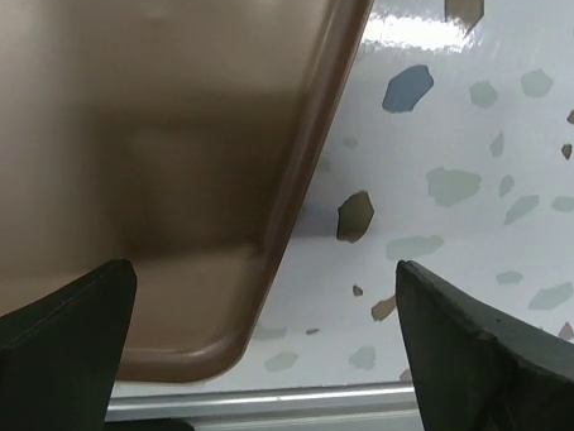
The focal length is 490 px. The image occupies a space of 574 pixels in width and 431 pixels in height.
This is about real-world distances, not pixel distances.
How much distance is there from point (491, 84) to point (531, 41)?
1.5 cm

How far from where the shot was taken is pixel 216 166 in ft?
0.465

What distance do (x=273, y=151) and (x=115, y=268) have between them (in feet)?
0.179

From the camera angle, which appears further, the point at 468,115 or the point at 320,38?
the point at 468,115

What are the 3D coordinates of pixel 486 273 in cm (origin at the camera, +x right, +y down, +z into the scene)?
(7.6, 2.2, 18.8)

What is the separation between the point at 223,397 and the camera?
8.20 inches

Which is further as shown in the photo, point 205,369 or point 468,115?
point 205,369

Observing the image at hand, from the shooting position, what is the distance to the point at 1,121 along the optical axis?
0.125 m

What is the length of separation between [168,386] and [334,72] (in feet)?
0.460

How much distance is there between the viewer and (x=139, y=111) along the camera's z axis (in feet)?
0.422

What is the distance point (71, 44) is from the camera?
11.6 cm

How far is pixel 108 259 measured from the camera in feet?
0.511

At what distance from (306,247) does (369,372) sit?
0.079 metres

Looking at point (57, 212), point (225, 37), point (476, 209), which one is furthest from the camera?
point (476, 209)

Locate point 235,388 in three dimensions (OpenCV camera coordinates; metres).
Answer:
(-0.021, 0.071, 0.206)

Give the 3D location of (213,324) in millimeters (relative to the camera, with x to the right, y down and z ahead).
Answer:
(-26, 38, 177)

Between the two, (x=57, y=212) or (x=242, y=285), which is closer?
(x=57, y=212)

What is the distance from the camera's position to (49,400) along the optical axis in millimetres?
97

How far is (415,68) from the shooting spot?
0.134m

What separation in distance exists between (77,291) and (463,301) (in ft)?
0.284

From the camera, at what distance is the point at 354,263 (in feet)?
0.572

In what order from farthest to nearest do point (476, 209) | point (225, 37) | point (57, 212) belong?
1. point (476, 209)
2. point (57, 212)
3. point (225, 37)

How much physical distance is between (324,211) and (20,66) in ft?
0.308
